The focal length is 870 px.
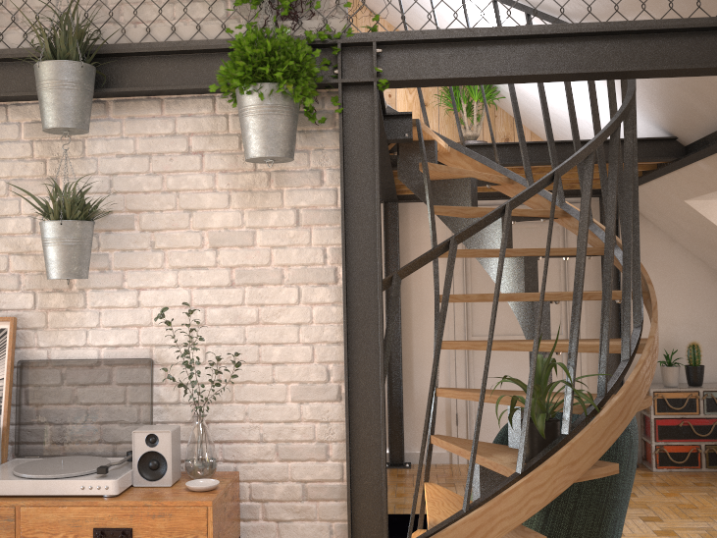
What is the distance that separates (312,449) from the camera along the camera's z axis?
10.4 ft

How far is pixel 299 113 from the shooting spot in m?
3.19

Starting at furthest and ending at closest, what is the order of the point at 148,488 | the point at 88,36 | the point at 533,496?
the point at 533,496 > the point at 88,36 > the point at 148,488

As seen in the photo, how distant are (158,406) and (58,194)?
2.83ft

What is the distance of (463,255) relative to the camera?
175 inches

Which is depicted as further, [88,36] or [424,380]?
[424,380]

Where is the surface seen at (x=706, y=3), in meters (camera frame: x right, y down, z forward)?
(1.49, -1.14, 3.74)

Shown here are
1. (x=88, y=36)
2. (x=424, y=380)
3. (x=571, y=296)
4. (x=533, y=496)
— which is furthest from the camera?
(x=424, y=380)

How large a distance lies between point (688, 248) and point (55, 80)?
6.15 m

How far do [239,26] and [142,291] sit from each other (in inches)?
40.8

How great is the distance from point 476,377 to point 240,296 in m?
4.94

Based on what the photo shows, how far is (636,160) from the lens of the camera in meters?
4.06

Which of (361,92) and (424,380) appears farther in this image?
(424,380)

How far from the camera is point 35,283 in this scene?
10.6 feet

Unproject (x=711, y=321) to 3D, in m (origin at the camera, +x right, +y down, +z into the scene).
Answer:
(3.10, 0.46, 7.71)

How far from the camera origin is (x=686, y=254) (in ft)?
25.4

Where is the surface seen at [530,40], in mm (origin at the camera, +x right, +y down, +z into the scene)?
(612, -814, 3101)

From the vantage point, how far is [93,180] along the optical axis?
3235mm

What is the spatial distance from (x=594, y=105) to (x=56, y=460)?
326cm

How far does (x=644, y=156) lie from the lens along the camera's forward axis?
5.48 metres

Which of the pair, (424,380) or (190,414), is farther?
(424,380)

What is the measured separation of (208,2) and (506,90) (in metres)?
4.38

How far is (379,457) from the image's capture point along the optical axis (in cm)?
311
